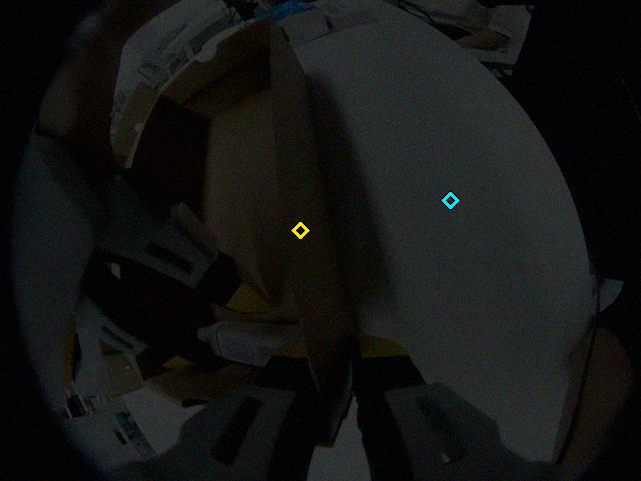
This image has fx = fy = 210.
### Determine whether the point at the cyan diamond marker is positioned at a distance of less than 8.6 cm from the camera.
no

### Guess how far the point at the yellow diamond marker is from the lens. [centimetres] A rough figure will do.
approx. 8 cm

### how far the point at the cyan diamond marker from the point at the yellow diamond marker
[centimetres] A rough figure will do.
approx. 11 cm

